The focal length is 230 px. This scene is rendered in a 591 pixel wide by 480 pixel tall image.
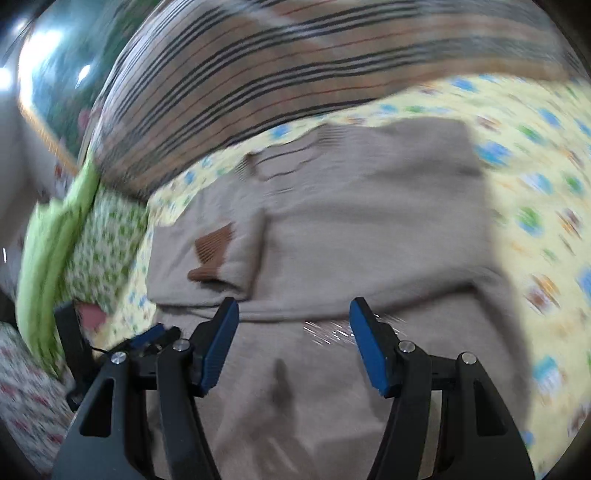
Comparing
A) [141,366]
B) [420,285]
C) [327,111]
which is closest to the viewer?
[141,366]

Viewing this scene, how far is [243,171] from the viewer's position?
352mm

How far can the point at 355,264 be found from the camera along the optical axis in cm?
18.2

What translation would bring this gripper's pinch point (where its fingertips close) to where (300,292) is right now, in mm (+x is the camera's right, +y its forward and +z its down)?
(5, 65, 6)

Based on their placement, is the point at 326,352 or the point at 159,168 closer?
the point at 326,352

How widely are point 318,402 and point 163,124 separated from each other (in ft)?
1.75

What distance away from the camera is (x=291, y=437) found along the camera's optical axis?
132 mm

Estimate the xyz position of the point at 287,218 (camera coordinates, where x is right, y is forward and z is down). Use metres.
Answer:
(-0.007, 0.247, -0.029)

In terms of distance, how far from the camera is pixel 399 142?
0.21 m

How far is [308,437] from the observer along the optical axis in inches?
4.99

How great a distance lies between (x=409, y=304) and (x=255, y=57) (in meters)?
0.39

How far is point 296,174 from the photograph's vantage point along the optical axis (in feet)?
0.92

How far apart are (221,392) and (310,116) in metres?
0.41

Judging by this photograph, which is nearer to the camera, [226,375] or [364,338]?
[364,338]

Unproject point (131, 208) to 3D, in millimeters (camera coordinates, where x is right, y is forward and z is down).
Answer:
(-491, 555, -108)

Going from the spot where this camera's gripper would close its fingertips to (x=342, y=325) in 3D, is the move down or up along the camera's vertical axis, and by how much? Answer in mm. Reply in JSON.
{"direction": "down", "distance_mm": 28}

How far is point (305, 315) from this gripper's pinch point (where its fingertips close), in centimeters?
6.1

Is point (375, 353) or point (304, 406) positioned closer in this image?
point (375, 353)

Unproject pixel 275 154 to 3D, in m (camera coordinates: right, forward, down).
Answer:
(-0.028, 0.332, -0.139)

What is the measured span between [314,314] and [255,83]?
1.178 feet

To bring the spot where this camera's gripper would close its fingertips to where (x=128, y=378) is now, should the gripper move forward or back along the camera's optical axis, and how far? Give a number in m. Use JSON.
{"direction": "back", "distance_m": 0.078}

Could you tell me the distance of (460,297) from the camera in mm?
128

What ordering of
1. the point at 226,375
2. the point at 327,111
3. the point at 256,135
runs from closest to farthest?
the point at 226,375 < the point at 327,111 < the point at 256,135

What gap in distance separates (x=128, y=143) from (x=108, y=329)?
49.5 centimetres

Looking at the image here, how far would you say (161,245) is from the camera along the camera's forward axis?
38.8 cm

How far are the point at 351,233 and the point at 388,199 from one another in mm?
48

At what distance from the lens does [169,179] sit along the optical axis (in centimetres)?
51.7
